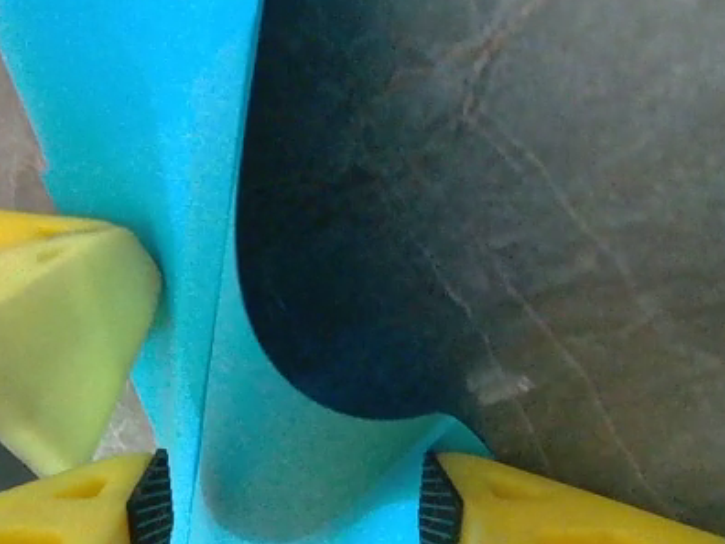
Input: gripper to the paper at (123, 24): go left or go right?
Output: left
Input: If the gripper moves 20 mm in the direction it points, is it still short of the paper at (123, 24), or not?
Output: Yes.
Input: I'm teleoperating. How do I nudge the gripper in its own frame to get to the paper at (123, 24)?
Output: Left by 26 mm, up by 52 mm, forward by 41 mm.
